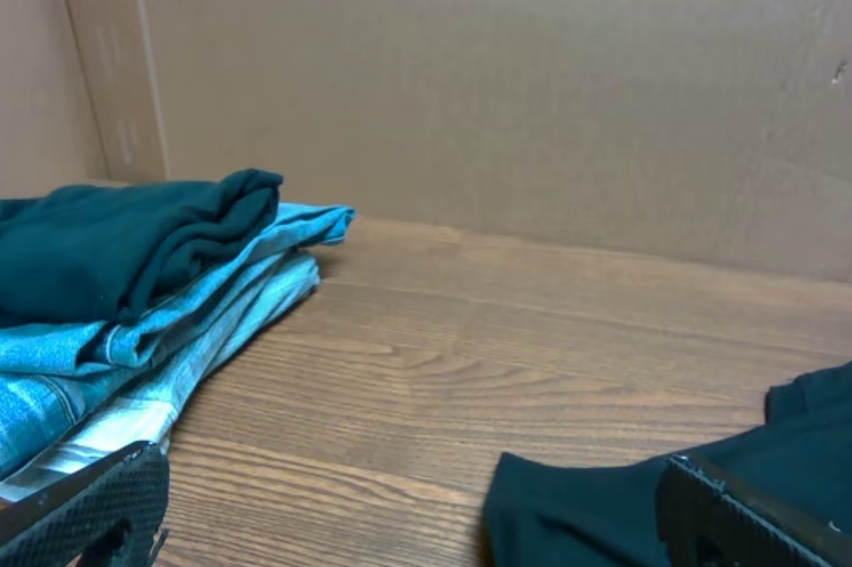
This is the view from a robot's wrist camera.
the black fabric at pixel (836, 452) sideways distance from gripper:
10.0 inches right.
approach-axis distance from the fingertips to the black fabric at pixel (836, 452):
6.6 inches.
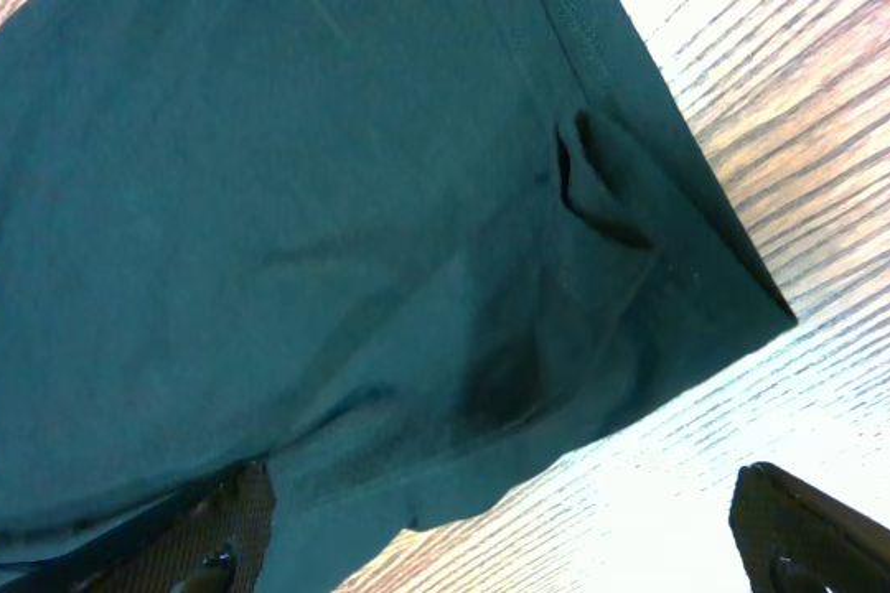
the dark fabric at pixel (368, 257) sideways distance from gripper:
2.2 inches left.
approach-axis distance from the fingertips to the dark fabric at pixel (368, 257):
5.4 inches.
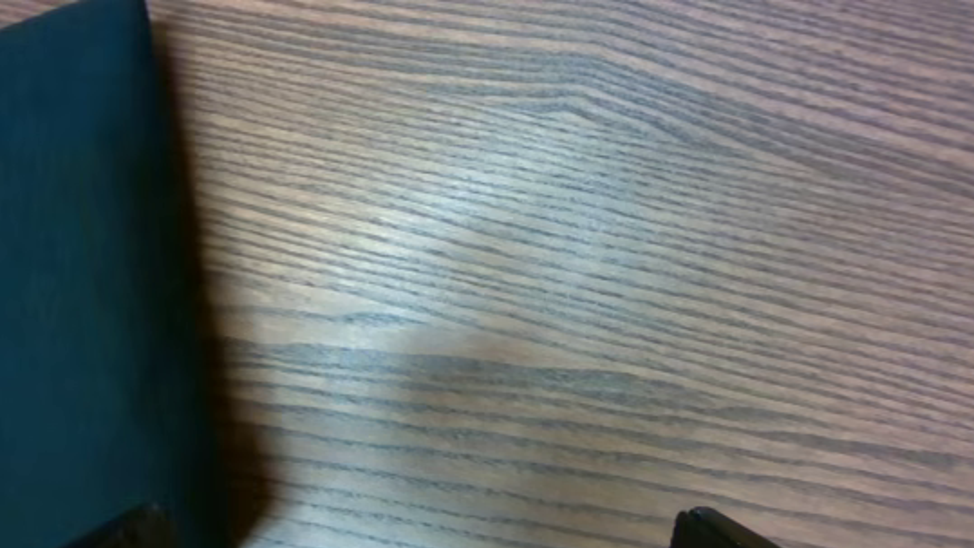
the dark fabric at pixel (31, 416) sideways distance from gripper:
5.4 inches left.
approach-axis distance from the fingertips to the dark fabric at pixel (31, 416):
3.9 inches.
